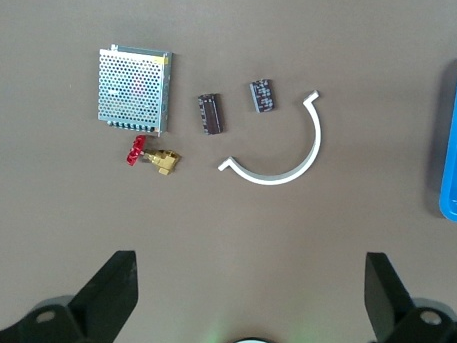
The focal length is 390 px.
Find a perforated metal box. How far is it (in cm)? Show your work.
Position in the image: (133, 73)
Edges: (130, 129), (136, 48)
Size in the image = sqrt((136 - 130)^2 + (129 - 48)^2) = 81 px
Physical size ≈ 12.4 cm
Distance = focal length * physical size / size in the image = 390 * 12.4 / 81 = 59.7 cm
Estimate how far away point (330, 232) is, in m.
0.666
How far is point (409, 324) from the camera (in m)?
0.103
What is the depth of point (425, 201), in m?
0.646
